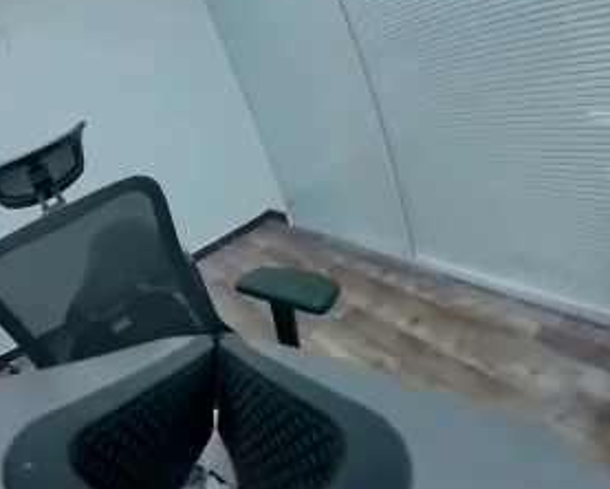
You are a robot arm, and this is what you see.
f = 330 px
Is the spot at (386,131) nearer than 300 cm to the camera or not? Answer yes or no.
Yes.
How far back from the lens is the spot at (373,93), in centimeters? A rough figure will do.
That's 137 cm.
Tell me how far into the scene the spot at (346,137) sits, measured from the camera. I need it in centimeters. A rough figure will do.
Estimated at 165 cm.
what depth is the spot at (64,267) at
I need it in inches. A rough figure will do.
Roughly 26 in.
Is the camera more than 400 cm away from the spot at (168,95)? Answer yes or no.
No.
